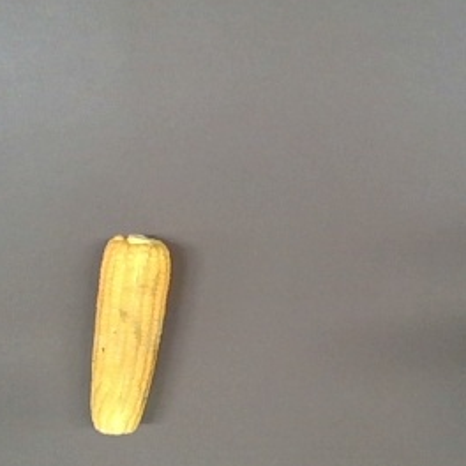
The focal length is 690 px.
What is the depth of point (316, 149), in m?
0.516
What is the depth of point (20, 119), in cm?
51.7
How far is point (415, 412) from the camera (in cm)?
55.3
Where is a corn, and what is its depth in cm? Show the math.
Position in the image: (129, 332)
Opposite edges: (118, 434), (140, 236)
Size in pixels = √((140 - 118)² + (434 - 236)²) = 199 px
Actual size ≈ 15.4 cm
Depth = focal length × actual size / size in pixels = 690 × 15.4 / 199 = 53.4 cm
